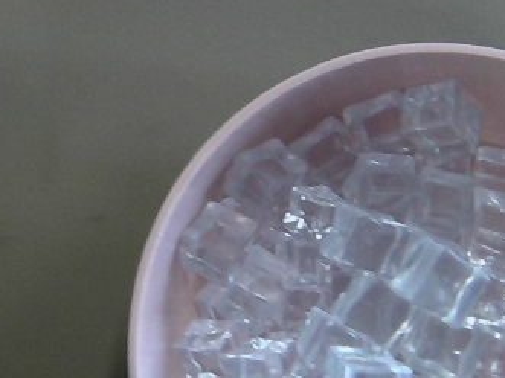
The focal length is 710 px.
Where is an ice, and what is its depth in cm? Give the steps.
Position in the image: (382, 182)
Endpoints: (352, 169), (416, 192)
Span in the image = sqrt((416 - 352)^2 + (192 - 169)^2) = 68 px
Actual span: about 2.6 cm
Depth = focal length * actual span / span in the image = 710 * 2.6 / 68 = 27.1 cm
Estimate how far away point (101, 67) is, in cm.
34.0
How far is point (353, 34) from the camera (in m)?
0.34
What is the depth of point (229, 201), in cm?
28.7
